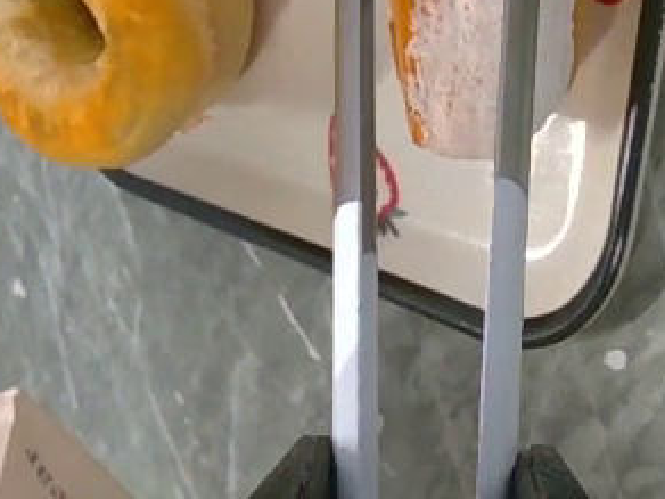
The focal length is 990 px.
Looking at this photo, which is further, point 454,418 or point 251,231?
point 251,231

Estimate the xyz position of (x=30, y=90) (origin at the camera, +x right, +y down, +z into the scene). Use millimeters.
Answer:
(-90, -47, 322)

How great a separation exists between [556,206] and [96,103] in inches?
5.34

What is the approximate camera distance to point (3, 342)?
57.9 centimetres

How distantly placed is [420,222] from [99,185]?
0.195 meters

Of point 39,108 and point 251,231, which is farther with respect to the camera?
point 251,231

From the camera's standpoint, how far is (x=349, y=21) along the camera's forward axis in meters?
0.165

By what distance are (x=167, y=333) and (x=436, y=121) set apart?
0.990ft

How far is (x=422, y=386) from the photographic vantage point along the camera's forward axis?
13.44 inches

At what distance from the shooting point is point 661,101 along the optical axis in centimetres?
25.1

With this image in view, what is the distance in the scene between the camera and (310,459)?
0.447ft

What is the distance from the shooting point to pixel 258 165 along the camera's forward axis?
14.53 inches

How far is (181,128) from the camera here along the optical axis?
0.316 m

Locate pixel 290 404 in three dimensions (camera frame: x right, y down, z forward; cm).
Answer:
(-1.6, 6.3, 40.1)

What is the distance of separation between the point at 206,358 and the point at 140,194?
0.076m

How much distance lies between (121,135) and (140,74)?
2.1cm

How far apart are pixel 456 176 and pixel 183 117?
0.084 meters

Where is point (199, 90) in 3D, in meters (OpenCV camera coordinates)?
(-0.038, -0.046, 0.308)

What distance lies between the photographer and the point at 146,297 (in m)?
0.457

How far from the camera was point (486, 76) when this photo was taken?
16.5cm
